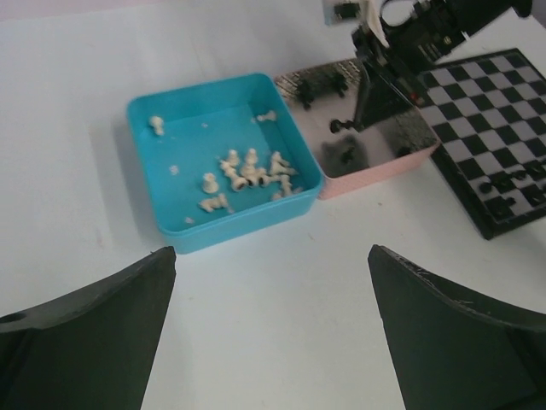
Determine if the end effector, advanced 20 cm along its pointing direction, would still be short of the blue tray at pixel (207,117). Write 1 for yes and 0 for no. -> 1
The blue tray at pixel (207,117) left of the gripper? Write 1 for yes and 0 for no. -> 1
